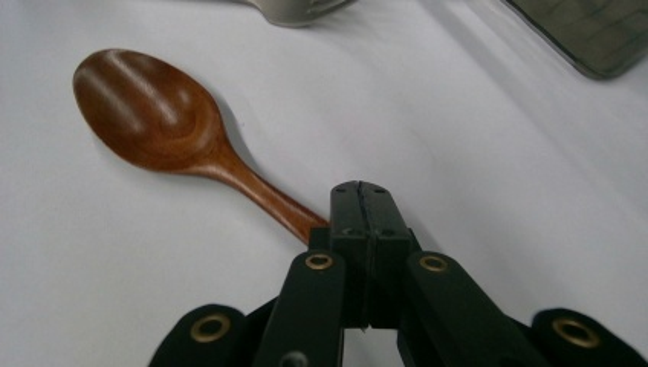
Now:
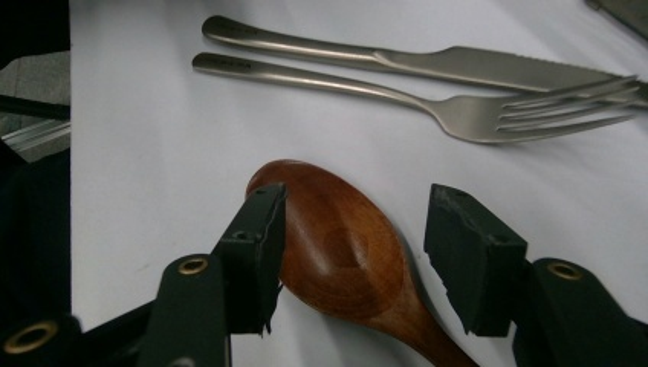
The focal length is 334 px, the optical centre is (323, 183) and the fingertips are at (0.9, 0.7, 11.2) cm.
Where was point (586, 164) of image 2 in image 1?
[379, 35]
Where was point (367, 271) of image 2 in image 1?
[194, 138]
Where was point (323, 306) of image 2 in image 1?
[152, 166]
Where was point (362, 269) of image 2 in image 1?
[190, 138]
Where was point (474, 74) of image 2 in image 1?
out of view
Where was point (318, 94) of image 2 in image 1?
[157, 0]
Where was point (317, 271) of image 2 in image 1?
[150, 144]
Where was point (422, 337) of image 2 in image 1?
[229, 172]
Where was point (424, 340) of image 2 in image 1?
[230, 174]
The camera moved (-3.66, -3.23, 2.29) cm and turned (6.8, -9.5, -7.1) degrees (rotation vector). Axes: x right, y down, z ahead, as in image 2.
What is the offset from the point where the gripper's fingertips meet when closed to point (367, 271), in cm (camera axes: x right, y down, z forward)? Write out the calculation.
In image 1: (194, 138)
Lens distortion: small
Without the rotation = (194, 138) rotated by (-6.8, 9.5, 7.1) degrees = (259, 168)
Parallax in x = 259 − 367 = -108 px
Pixels from centre = 259 − 323 = -64 px
Depth = (focal length × move right − pixels from centre × move ahead) / parallax = (334 × (-3.66) − (-64) × 2.29) / (-108) = (-1222.44 − (-146.56)) / (-108) = -1075.88 / (-108) = 10.0 cm
Right of the camera = (x − centre x) × depth / focal length = (367 − 323) × 10.0 / 334 = 1.3 cm
Down from the camera = (y − centre y) × depth / focal length = (271 − 183) × 10.0 / 334 = 2.6 cm
From the fingertips = (right, down, depth) − fingertips = (1.3, 2.6, 10.0) − (0.9, 0.7, 11.2) = (0.4, 1.9, -1.2) cm
Would closing now pinch that exact spot? maybe
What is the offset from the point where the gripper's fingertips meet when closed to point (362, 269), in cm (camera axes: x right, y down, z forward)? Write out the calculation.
In image 1: (190, 138)
Lens distortion: small
Without the rotation = (190, 138) rotated by (-6.8, 9.5, 7.1) degrees = (255, 167)
Parallax in x = 255 − 362 = -107 px
Pixels from centre = 255 − 323 = -68 px
Depth = (focal length × move right − pixels from centre × move ahead) / parallax = (334 × (-3.66) − (-68) × 2.29) / (-107) = (-1222.44 − (-155.72)) / (-107) = -1066.72 / (-107) = 10.0 cm
Right of the camera = (x − centre x) × depth / focal length = (362 − 323) × 10.0 / 334 = 1.2 cm
Down from the camera = (y − centre y) × depth / focal length = (269 − 183) × 10.0 / 334 = 2.6 cm
From the fingertips = (right, down, depth) − fingertips = (1.2, 2.6, 10.0) − (0.9, 0.7, 11.2) = (0.3, 1.9, -1.2) cm
Would closing now pinch that exact spot? maybe
